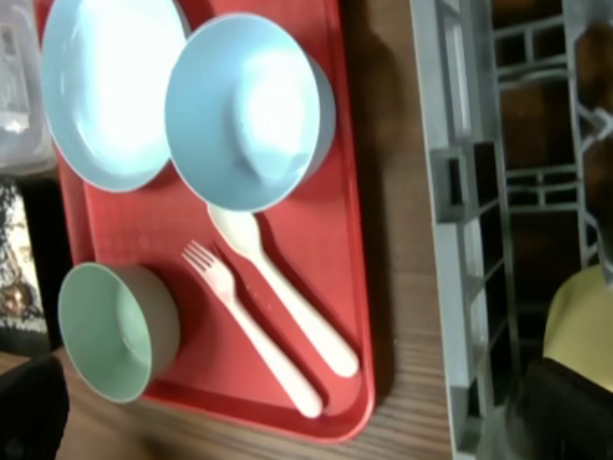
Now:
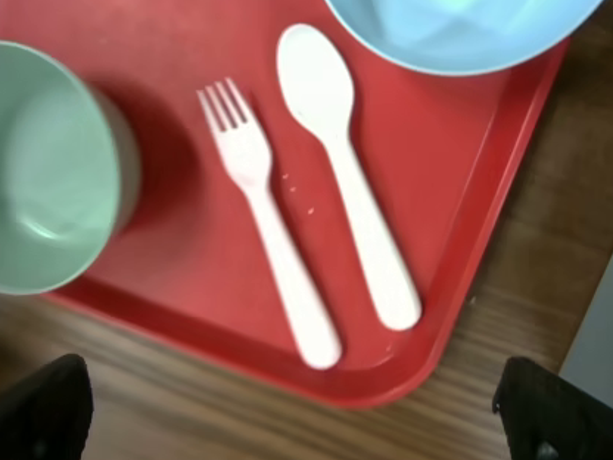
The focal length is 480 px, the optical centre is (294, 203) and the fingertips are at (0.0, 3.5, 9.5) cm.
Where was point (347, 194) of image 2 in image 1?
[277, 289]
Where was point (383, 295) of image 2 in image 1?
[329, 354]
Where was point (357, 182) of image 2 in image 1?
[278, 279]
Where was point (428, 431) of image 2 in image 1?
[411, 455]
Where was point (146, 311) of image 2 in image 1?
[209, 399]
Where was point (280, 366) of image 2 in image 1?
[290, 421]
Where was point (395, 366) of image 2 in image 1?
[358, 404]
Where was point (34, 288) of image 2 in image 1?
[131, 397]
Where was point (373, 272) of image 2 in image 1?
[315, 339]
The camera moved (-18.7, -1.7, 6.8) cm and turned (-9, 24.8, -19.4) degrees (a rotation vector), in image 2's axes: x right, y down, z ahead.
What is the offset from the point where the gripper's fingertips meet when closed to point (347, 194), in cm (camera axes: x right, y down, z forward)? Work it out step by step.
Same point in image 1: (277, 289)
Lens distortion: small
With the camera's turn undone = (277, 289) rotated by (9, -24.8, 19.4) degrees = (38, 169)
Disparity in x = 38 - 347 = -309 px
Pixels from centre = 38 - 294 = -256 px
Depth = (focal length * move right - pixels from centre * move ahead) / disparity = (480 * (-18.7) - (-256) * 6.8) / (-309) = (-8976 - (-1740.8)) / (-309) = -7235.2 / (-309) = 23.4 cm
Right of the camera = (x - centre x) * depth / focal length = (347 - 294) * 23.4 / 480 = 2.6 cm
Down from the camera = (y - centre y) * depth / focal length = (194 - 203) * 23.4 / 480 = -0.4 cm
From the fingertips = (right, down, depth) - fingertips = (2.6, -0.4, 23.4) - (0.0, 3.5, 9.5) = (2.6, -3.9, 13.9) cm
Is that point where the fingertips would close? no
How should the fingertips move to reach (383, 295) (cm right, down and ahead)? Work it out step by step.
Same point in image 1: (329, 354)
Lens distortion: small
With the camera's turn undone = (329, 354) rotated by (9, -24.8, 19.4) degrees = (76, 250)
Disparity in x = 76 - 383 = -307 px
Pixels from centre = 76 - 294 = -218 px
Depth = (focal length * move right - pixels from centre * move ahead) / disparity = (480 * (-18.7) - (-218) * 6.8) / (-307) = (-8976 - (-1482.4)) / (-307) = -7493.6 / (-307) = 24.4 cm
Right of the camera = (x - centre x) * depth / focal length = (383 - 294) * 24.4 / 480 = 4.5 cm
Down from the camera = (y - centre y) * depth / focal length = (295 - 203) * 24.4 / 480 = 4.7 cm
From the fingertips = (right, down, depth) - fingertips = (4.5, 4.7, 24.4) - (0.0, 3.5, 9.5) = (4.5, 1.2, 14.9) cm
Is that point where the fingertips would close? no
